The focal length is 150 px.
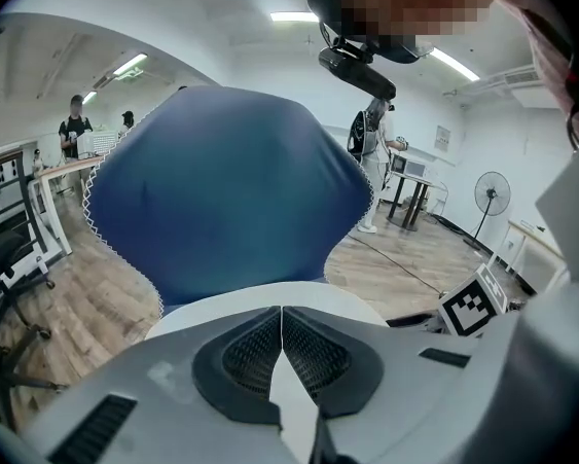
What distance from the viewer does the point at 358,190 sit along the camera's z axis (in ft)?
0.98

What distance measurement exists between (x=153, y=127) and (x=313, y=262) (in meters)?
0.37

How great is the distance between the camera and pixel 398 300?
2.787 feet

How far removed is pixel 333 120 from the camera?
2.71 meters

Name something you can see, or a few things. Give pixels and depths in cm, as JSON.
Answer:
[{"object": "cushion", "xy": [233, 194], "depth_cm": 21.3}]

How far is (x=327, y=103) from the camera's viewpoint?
254.0cm

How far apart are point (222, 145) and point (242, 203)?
8.9cm

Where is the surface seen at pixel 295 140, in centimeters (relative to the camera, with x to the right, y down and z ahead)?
(1.2, -15.7, 24.4)

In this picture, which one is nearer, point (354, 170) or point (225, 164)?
point (225, 164)

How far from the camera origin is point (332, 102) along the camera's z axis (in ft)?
8.26

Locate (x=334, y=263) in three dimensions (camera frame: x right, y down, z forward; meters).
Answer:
(0.334, 0.234, 1.117)

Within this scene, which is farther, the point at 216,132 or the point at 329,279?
the point at 329,279

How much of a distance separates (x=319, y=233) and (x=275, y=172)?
0.15 metres

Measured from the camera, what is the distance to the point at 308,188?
0.878ft

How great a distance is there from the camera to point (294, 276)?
327 millimetres

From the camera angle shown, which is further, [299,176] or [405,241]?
[405,241]

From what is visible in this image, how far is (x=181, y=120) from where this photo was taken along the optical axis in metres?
0.16

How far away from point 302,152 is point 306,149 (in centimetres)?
1.1
